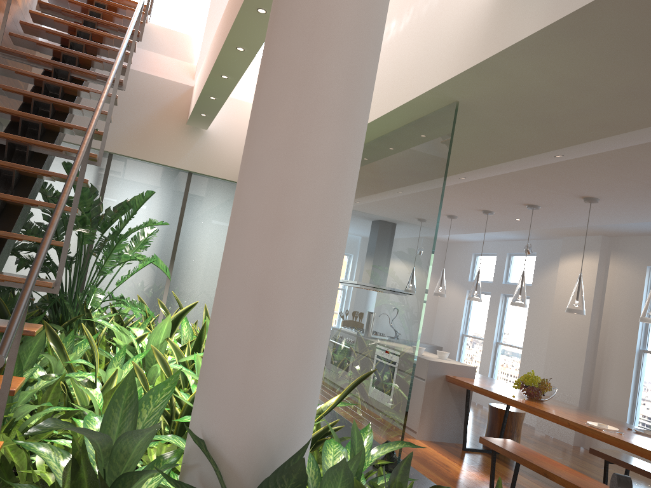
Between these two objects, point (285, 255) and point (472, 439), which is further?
point (472, 439)

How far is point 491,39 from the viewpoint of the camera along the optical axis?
2026 millimetres

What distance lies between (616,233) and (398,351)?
18.5 feet

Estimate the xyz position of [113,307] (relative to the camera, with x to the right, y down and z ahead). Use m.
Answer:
(-1.67, 0.50, 4.45)

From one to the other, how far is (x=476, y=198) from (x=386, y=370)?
3.43 meters

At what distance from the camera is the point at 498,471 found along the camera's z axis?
520cm

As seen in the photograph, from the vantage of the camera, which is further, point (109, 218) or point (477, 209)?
point (477, 209)

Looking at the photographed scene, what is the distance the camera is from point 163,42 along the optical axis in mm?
5636

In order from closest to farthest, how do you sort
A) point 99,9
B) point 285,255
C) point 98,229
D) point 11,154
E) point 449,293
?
1. point 285,255
2. point 11,154
3. point 98,229
4. point 99,9
5. point 449,293

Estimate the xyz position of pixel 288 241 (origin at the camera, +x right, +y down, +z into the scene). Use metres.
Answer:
(-0.09, -0.01, 1.40)

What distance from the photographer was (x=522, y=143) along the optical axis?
2883 mm

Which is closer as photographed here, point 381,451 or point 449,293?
point 381,451

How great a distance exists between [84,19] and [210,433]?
4203mm

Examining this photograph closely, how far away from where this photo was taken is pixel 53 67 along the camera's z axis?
3707 mm

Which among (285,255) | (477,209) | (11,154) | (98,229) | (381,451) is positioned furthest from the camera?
(477,209)

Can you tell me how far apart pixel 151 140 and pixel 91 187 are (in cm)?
106

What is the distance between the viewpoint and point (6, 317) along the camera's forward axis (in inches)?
131

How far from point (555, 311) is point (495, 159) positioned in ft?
17.3

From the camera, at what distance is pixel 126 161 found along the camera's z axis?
540 centimetres

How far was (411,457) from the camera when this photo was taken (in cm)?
202

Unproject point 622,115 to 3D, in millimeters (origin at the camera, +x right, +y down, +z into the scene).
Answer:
(1219, -526, 2317)

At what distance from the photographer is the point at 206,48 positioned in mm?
5636

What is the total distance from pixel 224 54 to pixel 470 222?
4.39m
